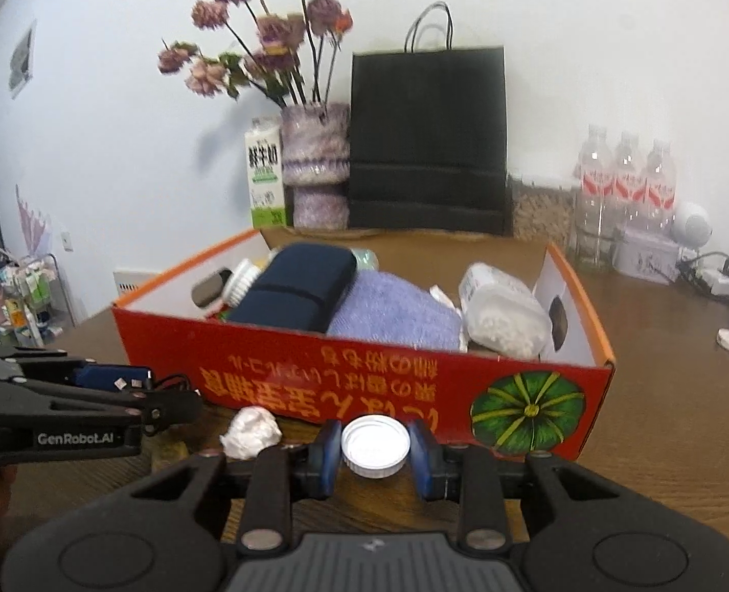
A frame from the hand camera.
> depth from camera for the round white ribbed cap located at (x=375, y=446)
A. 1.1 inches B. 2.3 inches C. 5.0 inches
C. 5.0 inches
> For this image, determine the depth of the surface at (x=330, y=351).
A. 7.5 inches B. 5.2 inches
A. 7.5 inches
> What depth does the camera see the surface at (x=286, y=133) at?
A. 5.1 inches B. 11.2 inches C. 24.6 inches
C. 24.6 inches
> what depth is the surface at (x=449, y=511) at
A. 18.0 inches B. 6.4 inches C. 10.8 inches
B. 6.4 inches
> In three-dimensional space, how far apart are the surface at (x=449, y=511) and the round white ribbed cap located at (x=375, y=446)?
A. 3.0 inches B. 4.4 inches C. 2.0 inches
A. 3.0 inches
